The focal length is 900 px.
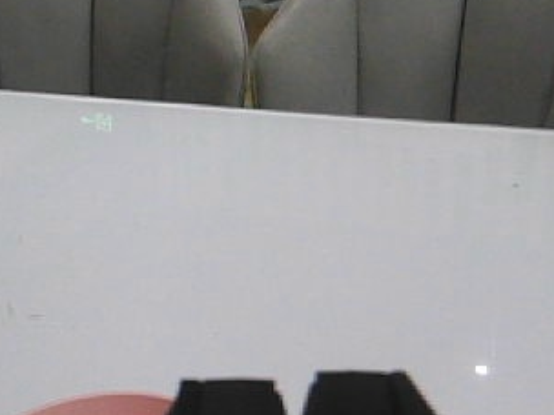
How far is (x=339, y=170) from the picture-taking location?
781 millimetres

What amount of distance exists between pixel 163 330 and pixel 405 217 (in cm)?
23.1

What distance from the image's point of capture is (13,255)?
654mm

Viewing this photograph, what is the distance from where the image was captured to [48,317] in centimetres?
58.2

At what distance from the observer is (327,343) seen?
55.4 centimetres

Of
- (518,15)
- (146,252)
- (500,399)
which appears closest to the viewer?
(500,399)

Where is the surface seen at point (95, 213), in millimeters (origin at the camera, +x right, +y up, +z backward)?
(-144, -5, -712)

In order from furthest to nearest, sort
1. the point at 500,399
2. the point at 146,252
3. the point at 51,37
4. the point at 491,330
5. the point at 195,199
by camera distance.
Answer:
the point at 51,37
the point at 195,199
the point at 146,252
the point at 491,330
the point at 500,399

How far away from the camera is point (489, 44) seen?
3.661 ft

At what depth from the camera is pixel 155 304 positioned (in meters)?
0.59

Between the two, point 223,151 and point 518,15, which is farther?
point 518,15

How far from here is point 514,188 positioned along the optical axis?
2.451 ft

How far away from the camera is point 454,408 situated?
499mm

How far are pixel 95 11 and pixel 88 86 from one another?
0.10m

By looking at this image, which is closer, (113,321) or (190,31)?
(113,321)

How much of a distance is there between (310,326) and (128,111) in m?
0.43

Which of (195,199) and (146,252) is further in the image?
(195,199)

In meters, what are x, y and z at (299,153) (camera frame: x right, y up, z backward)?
(0.021, 0.049, -0.814)

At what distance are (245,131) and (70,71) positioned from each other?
478 millimetres

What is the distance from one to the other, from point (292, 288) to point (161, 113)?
361 millimetres

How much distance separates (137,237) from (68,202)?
0.292 feet

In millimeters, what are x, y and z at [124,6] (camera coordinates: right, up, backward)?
(-205, 271, -1207)

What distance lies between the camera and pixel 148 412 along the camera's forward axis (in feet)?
1.35
